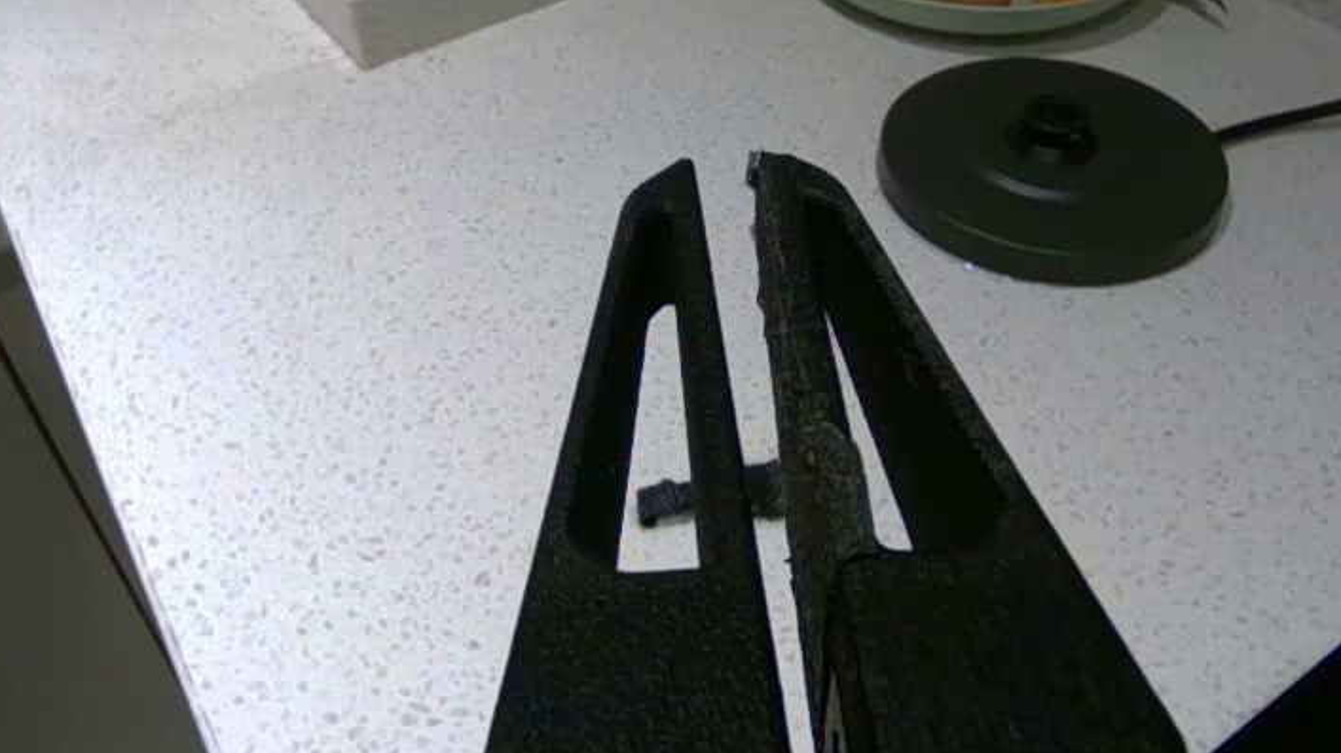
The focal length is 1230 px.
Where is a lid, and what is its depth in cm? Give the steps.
Location: (1053, 165)
Opposite edges: (880, 142), (1226, 200)
Size in pixels = √((1226 − 880)² + (200 − 142)²) = 351 px
True size ≈ 13.8 cm
Depth = focal length × true size ÷ size in pixels = 1230 × 13.8 ÷ 351 = 48.4 cm
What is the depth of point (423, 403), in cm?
43.2
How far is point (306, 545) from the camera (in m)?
0.39
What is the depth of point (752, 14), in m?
0.64
